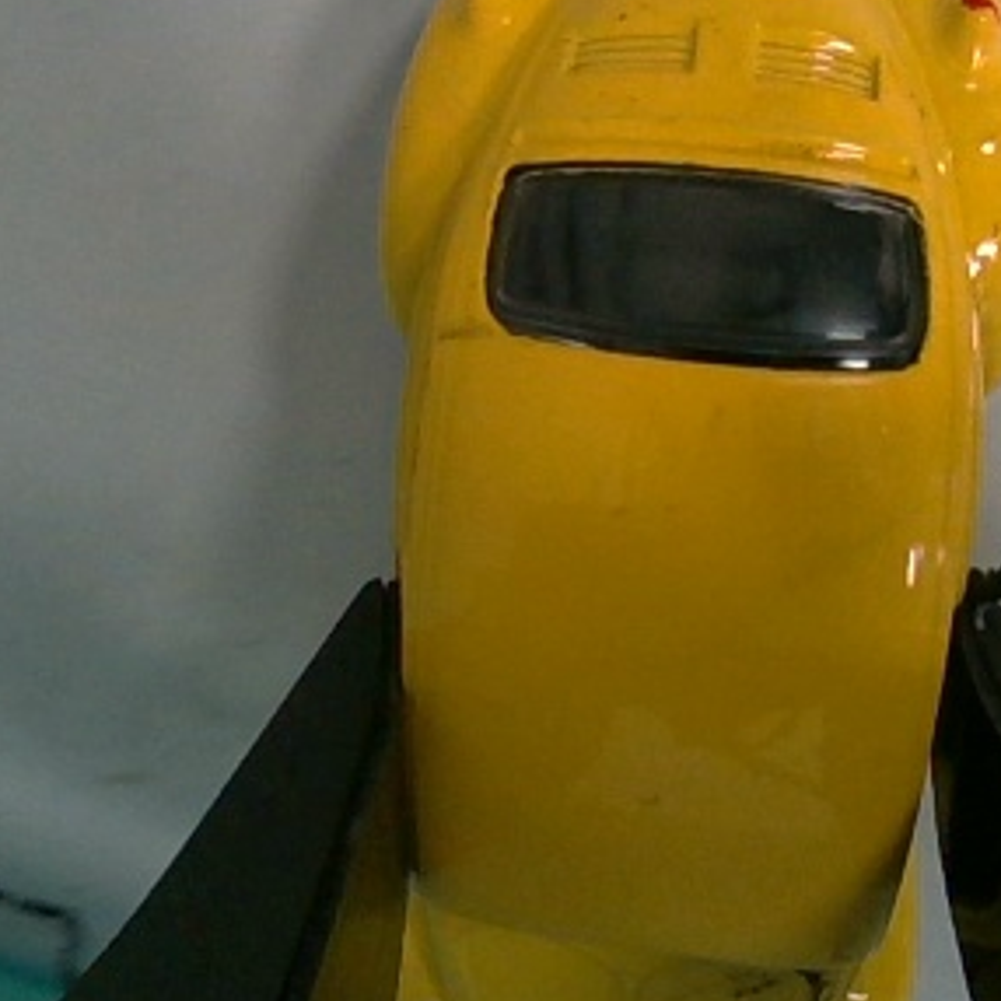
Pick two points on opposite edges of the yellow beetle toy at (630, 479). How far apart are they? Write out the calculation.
Physical size ≈ 3.4 cm
Edges: (402, 438), (974, 541)
Size in pixels = √((974 − 402)² + (541 − 438)²) = 581 px
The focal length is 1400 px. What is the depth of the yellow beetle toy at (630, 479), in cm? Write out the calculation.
Distance = focal length × physical size ÷ size in pixels = 1400 × 3.4 ÷ 581 = 8.2 cm
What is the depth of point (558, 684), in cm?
8.1
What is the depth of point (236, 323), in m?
0.12
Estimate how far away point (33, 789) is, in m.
0.15
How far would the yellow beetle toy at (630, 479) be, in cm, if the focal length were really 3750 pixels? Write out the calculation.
Distance = focal length × physical size ÷ size in pixels = 3750 × 3.4 ÷ 581 = 21.9 cm
